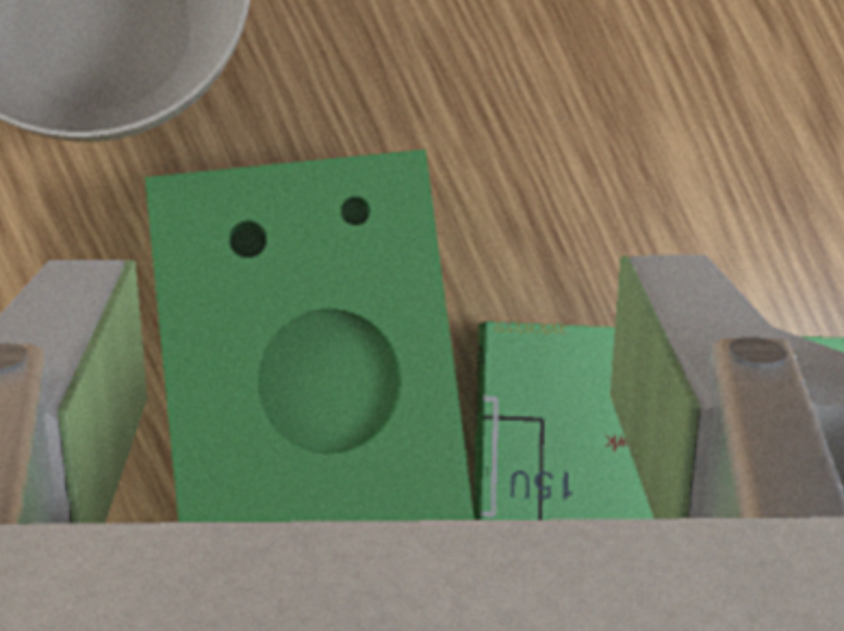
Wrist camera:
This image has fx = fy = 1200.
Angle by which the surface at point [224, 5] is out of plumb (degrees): 24 deg
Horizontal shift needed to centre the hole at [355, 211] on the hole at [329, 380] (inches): 2.2 inches
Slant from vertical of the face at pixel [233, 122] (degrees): 90 deg
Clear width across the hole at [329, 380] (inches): 1.8 inches
